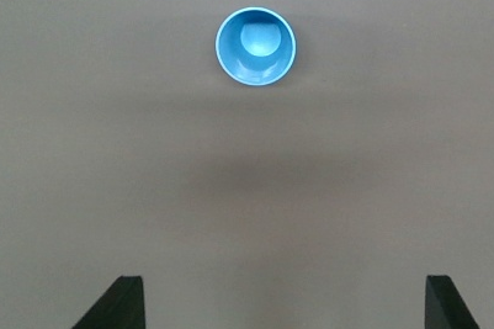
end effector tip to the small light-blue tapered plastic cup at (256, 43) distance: 17 in
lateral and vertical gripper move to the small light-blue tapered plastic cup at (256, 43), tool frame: 2 in left, then 4 in up
